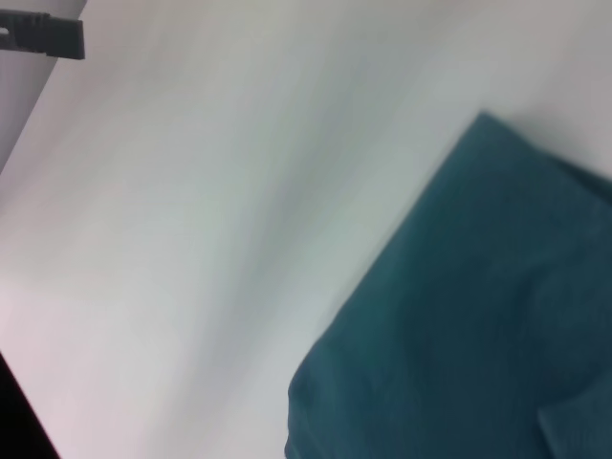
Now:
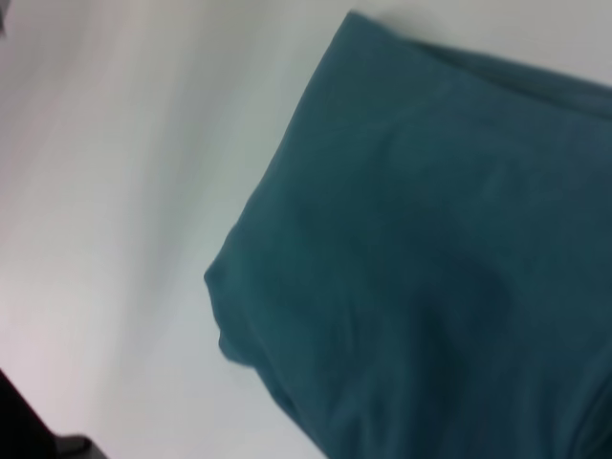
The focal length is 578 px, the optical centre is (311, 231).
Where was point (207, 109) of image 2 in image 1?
[299, 181]
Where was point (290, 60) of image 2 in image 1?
[401, 148]
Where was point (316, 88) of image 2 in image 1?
[434, 190]
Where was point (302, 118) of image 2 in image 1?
[417, 222]
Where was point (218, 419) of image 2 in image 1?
out of view
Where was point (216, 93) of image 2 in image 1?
[310, 166]
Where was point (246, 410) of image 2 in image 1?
out of view
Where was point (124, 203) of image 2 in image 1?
[194, 261]
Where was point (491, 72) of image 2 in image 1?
out of view
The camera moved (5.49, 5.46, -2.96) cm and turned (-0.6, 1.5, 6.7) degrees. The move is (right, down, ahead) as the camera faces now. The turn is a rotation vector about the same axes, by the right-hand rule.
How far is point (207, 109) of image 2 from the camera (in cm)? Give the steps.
In image 1: (299, 181)
Lens distortion: small
Without the rotation = (299, 181) rotated by (0.6, -1.5, -6.7) degrees = (278, 177)
Shift in x = 278 - 207 = 71 px
Pixels from centre = 278 - 311 = -33 px
Depth = (focal length · move right - pixels from centre · move ahead) / shift = (578 · 5.49 - (-33) · (-2.96)) / 71 = (3173.22 - 97.68) / 71 = 3075.54 / 71 = 43.3 cm
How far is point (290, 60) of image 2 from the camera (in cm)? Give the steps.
In image 1: (401, 148)
Lens distortion: small
Without the rotation = (401, 148) rotated by (0.6, -1.5, -6.7) degrees = (375, 133)
Shift in x = 375 - 290 = 85 px
Pixels from centre = 375 - 311 = 64 px
Depth = (focal length · move right - pixels from centre · move ahead) / shift = (578 · 5.49 - 64 · (-2.96)) / 85 = (3173.22 - (-189.44)) / 85 = 3362.66 / 85 = 39.6 cm
